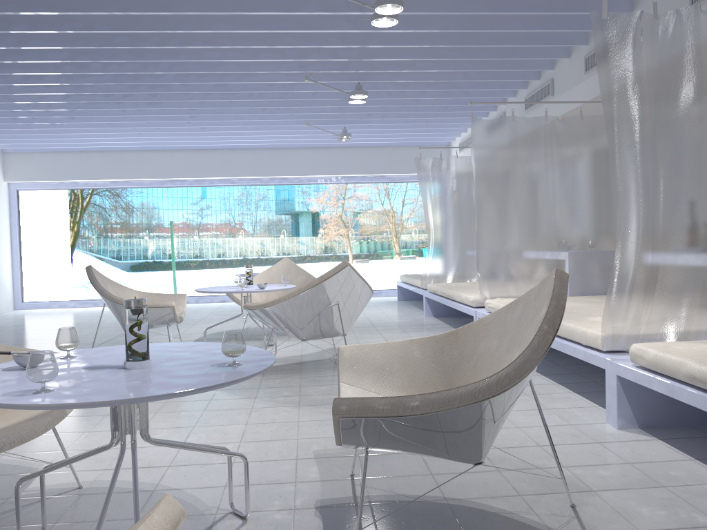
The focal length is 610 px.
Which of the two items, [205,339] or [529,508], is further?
[205,339]

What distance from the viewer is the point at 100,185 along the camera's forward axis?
9707 mm

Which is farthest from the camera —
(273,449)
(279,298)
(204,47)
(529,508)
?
(204,47)

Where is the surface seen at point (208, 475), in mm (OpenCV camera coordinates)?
(-544, 793, 2301)

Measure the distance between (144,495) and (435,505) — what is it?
1002 millimetres

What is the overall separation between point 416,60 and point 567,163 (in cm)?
172

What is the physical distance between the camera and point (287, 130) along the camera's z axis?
836 centimetres

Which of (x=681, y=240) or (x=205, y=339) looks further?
(x=205, y=339)

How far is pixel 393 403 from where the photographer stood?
1.49 metres

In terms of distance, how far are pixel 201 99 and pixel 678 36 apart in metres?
4.95

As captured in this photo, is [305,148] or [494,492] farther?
[305,148]

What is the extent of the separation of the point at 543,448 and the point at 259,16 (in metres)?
3.58

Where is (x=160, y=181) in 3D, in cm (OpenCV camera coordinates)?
(-308, -134, 977)

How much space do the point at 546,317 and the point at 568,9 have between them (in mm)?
3389

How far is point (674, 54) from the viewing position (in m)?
2.74

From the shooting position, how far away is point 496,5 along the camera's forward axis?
4.28 metres

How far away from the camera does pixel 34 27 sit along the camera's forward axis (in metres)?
4.39

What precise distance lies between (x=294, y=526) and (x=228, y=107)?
5.80 m

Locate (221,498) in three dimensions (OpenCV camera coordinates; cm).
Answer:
(-45, 80, 209)

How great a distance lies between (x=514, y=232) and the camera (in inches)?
196

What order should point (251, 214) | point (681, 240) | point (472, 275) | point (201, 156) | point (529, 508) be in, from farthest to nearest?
point (251, 214) > point (201, 156) > point (472, 275) > point (681, 240) > point (529, 508)

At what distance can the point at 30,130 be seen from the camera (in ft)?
26.6

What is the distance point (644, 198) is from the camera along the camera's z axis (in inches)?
107
